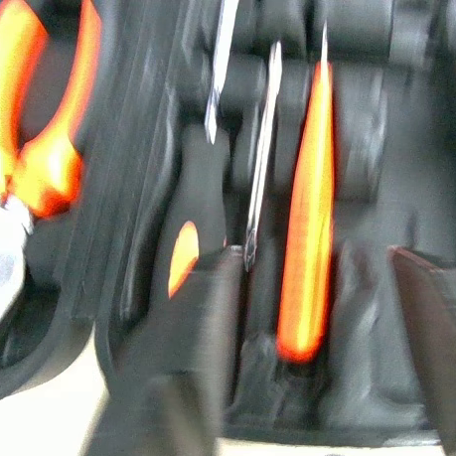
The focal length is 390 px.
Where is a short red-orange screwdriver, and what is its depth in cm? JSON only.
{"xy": [308, 248], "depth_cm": 12.8}
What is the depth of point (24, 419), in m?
0.128
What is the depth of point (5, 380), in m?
0.111
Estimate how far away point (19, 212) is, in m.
0.128
